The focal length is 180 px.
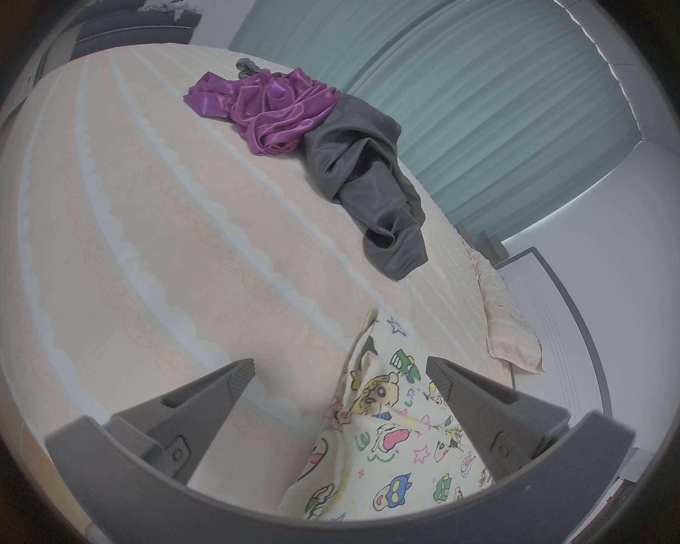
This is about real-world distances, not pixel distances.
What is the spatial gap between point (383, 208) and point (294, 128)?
0.544ft

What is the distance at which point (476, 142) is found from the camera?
37.30 inches

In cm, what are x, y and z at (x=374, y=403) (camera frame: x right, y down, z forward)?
(2.8, 10.5, 12.6)

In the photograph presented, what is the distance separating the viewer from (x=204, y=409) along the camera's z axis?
0.05m

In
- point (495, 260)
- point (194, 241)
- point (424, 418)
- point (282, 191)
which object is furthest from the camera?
point (495, 260)

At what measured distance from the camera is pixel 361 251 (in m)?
0.24

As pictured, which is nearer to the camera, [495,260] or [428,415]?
[428,415]

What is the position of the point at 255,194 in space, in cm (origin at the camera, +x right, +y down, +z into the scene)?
(-8.5, -7.9, 16.8)

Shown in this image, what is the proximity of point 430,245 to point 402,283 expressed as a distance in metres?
0.26

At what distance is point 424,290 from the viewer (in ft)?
1.03

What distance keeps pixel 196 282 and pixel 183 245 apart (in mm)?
30

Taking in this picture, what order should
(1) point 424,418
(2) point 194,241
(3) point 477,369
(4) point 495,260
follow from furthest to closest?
(4) point 495,260, (3) point 477,369, (1) point 424,418, (2) point 194,241

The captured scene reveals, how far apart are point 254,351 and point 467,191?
1668mm

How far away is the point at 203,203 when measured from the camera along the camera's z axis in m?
0.13

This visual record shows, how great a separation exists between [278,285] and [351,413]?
0.388ft

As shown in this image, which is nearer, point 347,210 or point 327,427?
point 327,427

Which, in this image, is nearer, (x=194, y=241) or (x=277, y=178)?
(x=194, y=241)

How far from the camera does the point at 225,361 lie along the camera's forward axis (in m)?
0.09

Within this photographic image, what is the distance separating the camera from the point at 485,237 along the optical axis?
4.480 feet

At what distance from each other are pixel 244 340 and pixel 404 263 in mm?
213

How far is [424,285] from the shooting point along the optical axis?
1.062ft

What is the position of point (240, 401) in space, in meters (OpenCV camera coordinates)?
(-0.060, 0.078, 0.089)

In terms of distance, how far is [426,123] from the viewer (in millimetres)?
1015
